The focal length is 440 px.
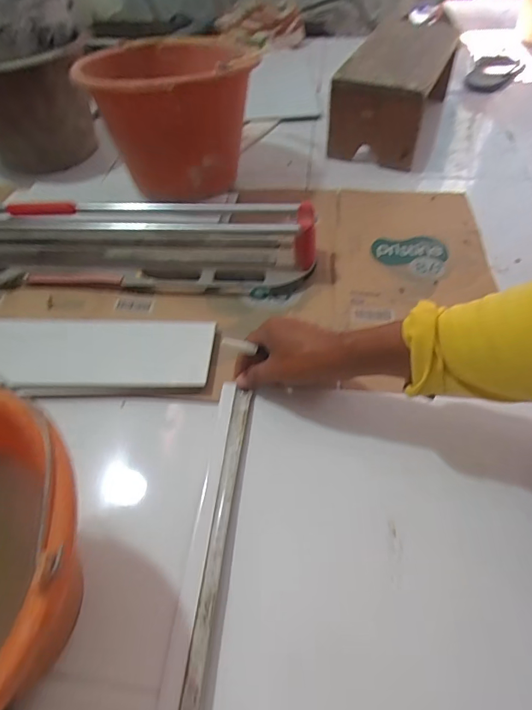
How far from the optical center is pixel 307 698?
0.380m

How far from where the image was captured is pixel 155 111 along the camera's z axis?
2.089ft

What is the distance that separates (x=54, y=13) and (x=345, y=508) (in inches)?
37.48

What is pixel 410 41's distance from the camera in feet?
2.759

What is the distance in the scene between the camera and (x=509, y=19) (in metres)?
1.443

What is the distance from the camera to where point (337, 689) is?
38.5 centimetres

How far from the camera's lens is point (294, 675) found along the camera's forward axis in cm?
39.2

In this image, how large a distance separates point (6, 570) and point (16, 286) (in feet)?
1.486

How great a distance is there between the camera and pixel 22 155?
2.970 ft

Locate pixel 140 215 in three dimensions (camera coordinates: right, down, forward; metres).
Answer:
(-0.187, -0.207, 0.650)

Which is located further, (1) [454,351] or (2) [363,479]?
(2) [363,479]

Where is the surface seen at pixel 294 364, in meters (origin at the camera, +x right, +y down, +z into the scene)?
(0.030, 0.009, 0.450)

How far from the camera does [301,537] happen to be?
451 mm

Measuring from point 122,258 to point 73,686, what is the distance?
52.6cm

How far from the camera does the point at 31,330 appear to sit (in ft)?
1.888

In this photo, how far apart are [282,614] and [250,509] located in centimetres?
10.0

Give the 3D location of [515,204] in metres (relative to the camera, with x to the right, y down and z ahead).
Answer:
(0.473, -0.284, 0.828)

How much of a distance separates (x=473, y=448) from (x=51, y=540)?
0.410 meters

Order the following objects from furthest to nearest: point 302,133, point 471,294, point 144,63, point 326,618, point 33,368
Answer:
point 302,133 > point 144,63 > point 471,294 > point 33,368 > point 326,618

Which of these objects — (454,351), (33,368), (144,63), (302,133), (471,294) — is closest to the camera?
(454,351)

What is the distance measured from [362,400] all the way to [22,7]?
830mm

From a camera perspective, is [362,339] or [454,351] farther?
[362,339]

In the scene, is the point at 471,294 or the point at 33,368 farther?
the point at 471,294
